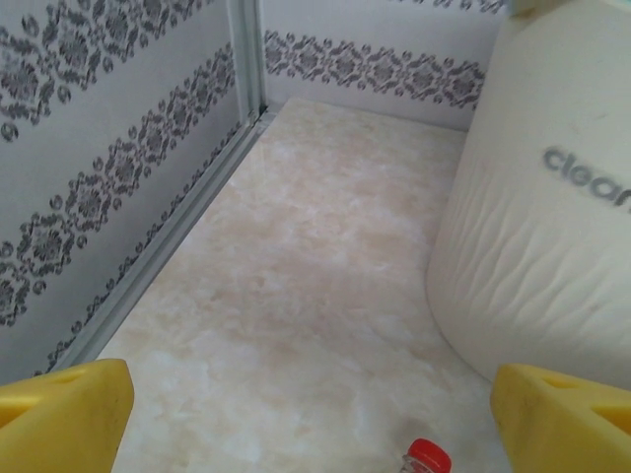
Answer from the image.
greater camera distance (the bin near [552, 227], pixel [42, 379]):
the bin near [552, 227]
